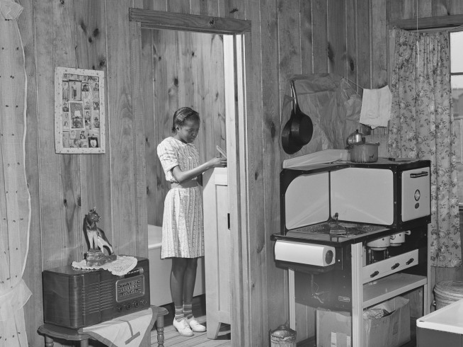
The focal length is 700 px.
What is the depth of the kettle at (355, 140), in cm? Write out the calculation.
Edges: (346, 144), (365, 137)
True span ≈ 12.9 cm
Span in the image = √((365 - 346)² + (144 - 137)²) = 20 px
Distance from the camera = focal length · true span / span in the image = 700 · 12.9 / 20 = 451.5 cm
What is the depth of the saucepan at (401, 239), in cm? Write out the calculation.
Edges: (389, 239), (410, 233)
True span ≈ 13.4 cm
Span in the image = √((410 - 389)² + (239 - 233)²) = 22 px
Distance from the camera = focal length · true span / span in the image = 700 · 13.4 / 22 = 426.4 cm
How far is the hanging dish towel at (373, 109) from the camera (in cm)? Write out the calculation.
Edges: (375, 88), (375, 128)
True span ≈ 27.8 cm
Span in the image = 128 - 88 = 40 px
Distance from the camera = focal length · true span / span in the image = 700 · 27.8 / 40 = 486.5 cm
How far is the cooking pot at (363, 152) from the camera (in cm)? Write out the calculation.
Edges: (348, 152), (378, 152)
True span ≈ 18.5 cm
Span in the image = 378 - 348 = 30 px
Distance from the camera = focal length · true span / span in the image = 700 · 18.5 / 30 = 431.7 cm
